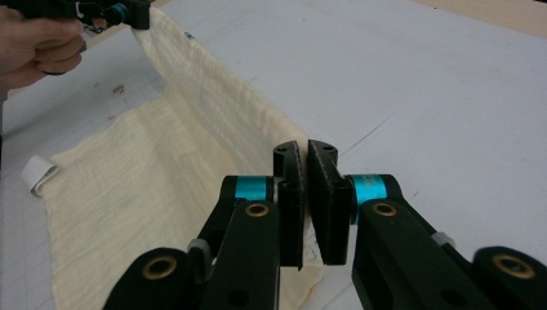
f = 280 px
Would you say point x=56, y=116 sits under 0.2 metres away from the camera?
no
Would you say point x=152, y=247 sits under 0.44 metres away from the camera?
yes
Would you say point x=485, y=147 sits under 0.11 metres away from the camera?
no
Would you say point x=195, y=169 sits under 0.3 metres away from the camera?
yes
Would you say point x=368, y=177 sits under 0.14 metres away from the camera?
yes
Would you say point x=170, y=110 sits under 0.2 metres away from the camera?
no
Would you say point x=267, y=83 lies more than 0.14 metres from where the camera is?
yes
